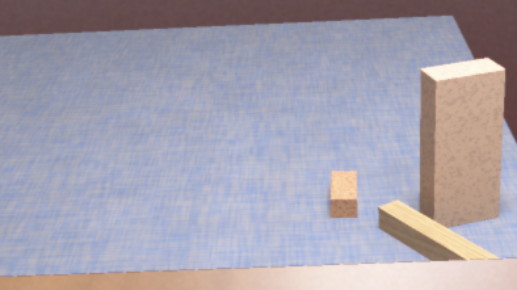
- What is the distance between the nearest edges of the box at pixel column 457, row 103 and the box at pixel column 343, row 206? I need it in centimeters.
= 5.4
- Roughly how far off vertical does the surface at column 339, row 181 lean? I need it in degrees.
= 89
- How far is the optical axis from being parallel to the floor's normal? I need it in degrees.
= 66
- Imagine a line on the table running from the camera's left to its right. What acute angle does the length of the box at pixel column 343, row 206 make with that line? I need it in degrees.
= 85
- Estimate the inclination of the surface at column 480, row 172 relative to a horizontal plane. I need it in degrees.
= 90
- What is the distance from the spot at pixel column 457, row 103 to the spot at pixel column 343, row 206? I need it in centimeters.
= 14.1
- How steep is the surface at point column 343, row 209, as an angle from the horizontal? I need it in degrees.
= 90
